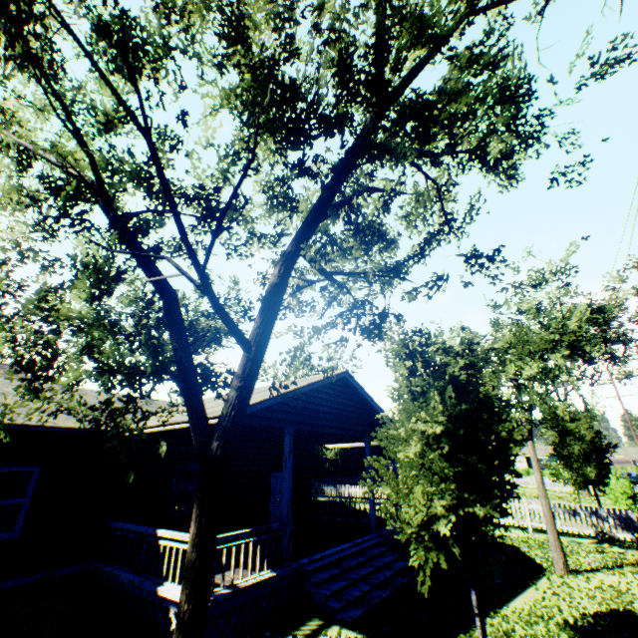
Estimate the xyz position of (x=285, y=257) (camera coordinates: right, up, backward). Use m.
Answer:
(-0.30, 0.56, -2.89)

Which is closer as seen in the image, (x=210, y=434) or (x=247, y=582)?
(x=210, y=434)

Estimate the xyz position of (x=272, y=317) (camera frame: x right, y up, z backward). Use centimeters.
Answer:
(-40, 1, -279)

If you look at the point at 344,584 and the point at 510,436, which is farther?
the point at 344,584

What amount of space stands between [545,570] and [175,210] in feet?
50.5

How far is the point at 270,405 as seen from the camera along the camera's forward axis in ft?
30.3

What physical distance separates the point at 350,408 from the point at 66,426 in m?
9.04

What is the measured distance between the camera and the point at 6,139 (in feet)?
6.99

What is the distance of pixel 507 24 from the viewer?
3365 millimetres

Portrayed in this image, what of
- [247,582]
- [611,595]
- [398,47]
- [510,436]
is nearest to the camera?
[398,47]

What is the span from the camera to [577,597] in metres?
8.80

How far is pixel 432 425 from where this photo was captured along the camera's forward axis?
606 cm

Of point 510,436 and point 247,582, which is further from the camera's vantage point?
point 247,582

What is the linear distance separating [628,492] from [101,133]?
116 feet

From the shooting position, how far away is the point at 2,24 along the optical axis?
1.32 meters

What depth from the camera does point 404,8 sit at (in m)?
2.21

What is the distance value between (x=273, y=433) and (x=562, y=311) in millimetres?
11773

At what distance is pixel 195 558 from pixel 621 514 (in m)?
20.5

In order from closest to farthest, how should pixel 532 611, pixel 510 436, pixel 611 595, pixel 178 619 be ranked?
pixel 178 619 → pixel 510 436 → pixel 532 611 → pixel 611 595

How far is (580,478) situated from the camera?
1695 centimetres

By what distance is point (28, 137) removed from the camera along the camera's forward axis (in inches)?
118

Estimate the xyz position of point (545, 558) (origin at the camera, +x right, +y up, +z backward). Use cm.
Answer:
(872, -922, -1227)

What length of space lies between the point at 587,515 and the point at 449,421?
1596 cm
